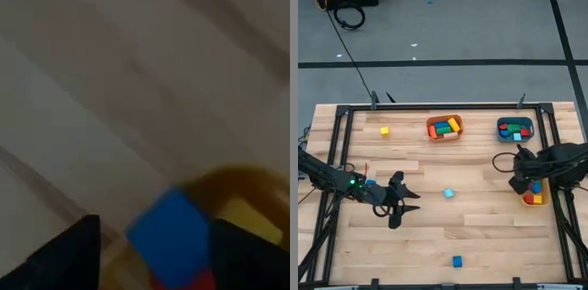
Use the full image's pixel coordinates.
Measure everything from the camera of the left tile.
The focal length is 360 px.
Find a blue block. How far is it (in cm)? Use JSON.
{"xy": [171, 239], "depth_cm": 14.7}
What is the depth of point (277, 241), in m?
0.17
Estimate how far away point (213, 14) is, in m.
0.19
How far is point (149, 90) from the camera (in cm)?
19.3
